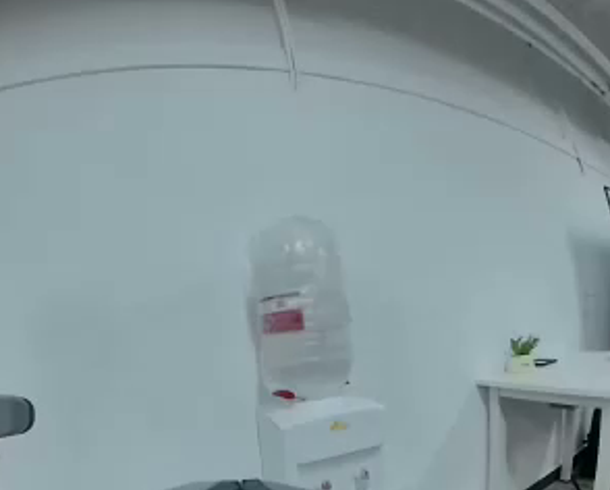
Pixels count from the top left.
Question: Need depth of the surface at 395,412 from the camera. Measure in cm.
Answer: approximately 107.0 cm

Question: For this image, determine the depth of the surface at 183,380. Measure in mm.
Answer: approximately 843 mm

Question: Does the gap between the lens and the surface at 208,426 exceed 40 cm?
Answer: yes

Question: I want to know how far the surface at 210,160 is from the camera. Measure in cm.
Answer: approximately 112.4 cm

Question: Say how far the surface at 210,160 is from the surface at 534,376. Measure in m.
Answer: approximately 1.574 m

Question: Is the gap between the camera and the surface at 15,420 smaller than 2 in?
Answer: no

